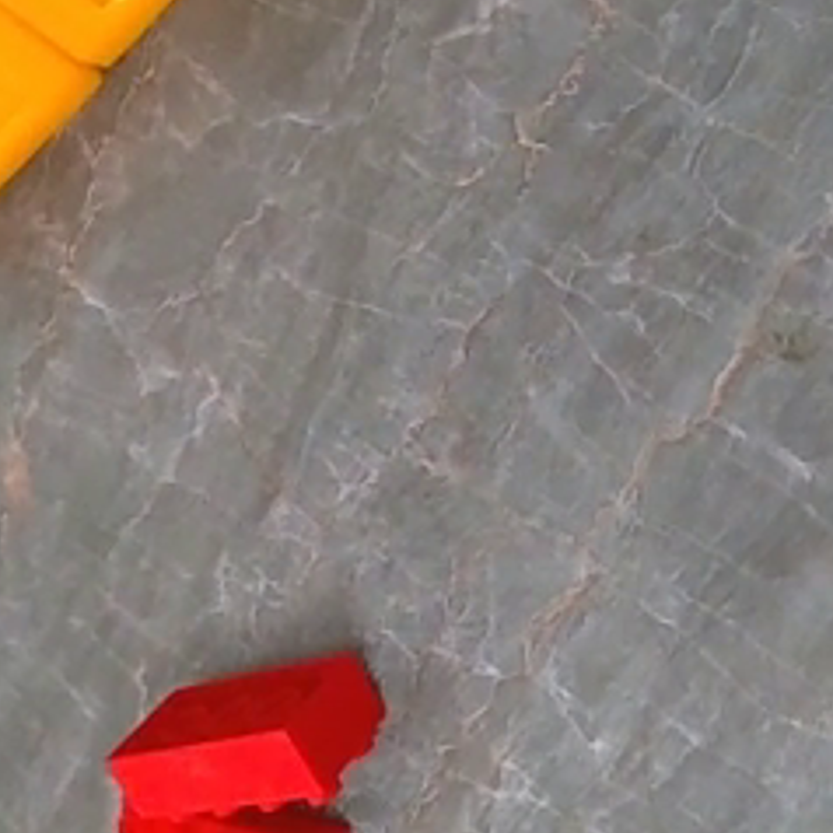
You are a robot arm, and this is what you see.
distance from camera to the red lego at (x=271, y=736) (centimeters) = 31.2
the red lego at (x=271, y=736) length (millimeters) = 70
